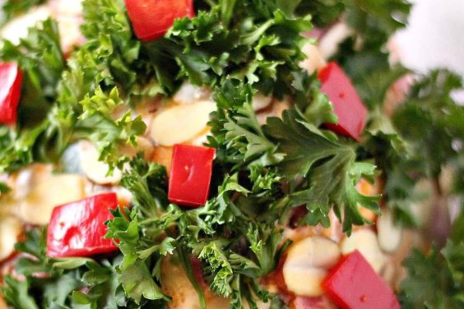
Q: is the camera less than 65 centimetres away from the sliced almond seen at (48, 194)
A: Yes.
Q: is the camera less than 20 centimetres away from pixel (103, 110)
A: No.
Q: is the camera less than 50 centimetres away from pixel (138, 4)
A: Yes.
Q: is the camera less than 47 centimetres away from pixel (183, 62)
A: Yes.
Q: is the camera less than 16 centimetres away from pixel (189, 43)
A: No.
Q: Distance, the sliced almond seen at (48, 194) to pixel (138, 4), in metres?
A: Estimated: 0.050 metres.
